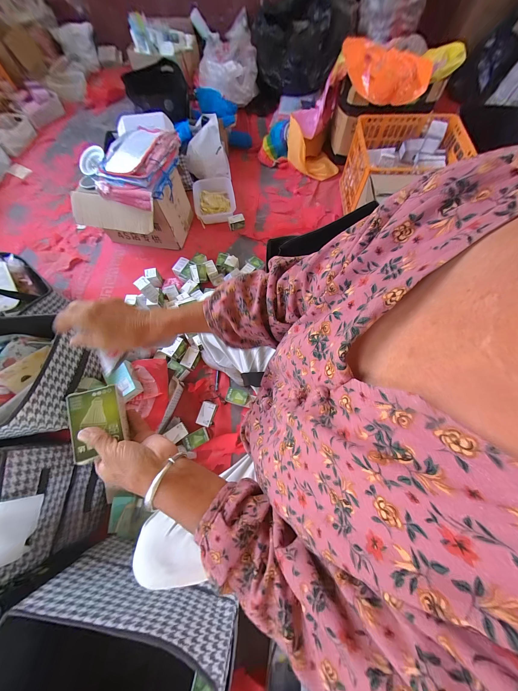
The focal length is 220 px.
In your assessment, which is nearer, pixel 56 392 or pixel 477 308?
pixel 477 308

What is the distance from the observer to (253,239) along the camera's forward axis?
114.2 centimetres

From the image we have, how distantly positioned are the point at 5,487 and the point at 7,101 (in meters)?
2.244

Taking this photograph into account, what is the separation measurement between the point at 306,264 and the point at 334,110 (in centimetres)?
165.7

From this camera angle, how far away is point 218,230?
1.175 metres

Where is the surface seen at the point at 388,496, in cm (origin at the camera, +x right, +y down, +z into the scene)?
(7.4, 8.6, 12.6)

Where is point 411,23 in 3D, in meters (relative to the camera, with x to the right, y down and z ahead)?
(1.027, -2.167, 1.485)

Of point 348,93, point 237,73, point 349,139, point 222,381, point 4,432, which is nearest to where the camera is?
point 4,432

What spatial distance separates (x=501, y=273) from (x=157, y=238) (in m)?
1.242

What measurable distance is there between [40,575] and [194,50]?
8.805ft

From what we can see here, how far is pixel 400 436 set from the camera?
0.126m

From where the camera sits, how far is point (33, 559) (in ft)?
1.755

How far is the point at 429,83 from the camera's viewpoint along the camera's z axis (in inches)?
39.64

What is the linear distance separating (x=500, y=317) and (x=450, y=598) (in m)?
0.127

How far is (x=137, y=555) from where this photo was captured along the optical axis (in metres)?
0.344

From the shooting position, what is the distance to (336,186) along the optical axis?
1315 millimetres

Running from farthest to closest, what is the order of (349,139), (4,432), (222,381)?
(349,139)
(222,381)
(4,432)

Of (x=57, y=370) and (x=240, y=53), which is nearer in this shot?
(x=57, y=370)

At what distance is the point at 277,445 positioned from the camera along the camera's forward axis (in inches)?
9.23

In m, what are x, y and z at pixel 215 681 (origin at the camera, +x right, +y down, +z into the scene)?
(-0.071, 0.552, 0.362)

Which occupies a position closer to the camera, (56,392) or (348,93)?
(56,392)

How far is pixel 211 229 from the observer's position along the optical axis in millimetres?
1171

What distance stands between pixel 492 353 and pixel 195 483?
10.91 inches
